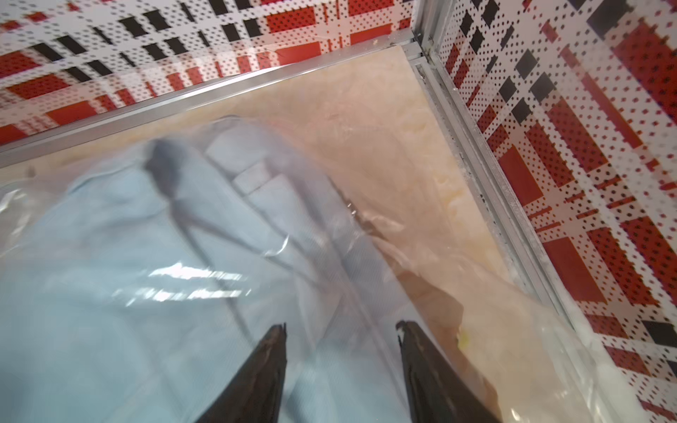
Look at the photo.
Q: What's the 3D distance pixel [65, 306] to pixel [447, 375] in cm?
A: Somewhere around 16.0 centimeters.
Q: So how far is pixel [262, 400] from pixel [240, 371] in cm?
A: Estimated: 1.1 centimeters.
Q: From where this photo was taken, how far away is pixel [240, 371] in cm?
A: I'd say 7.3 centimeters.
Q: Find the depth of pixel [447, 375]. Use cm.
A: Somewhere near 6.9 centimeters.
